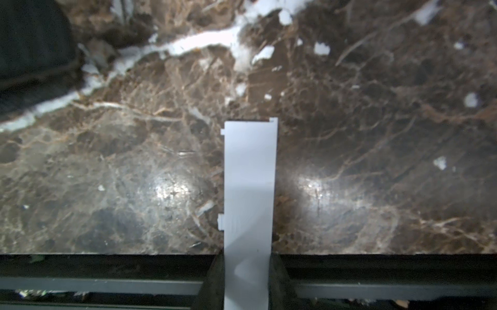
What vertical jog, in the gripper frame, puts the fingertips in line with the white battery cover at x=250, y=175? Up 4.4 cm.
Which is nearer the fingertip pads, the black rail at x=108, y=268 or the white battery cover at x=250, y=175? The white battery cover.
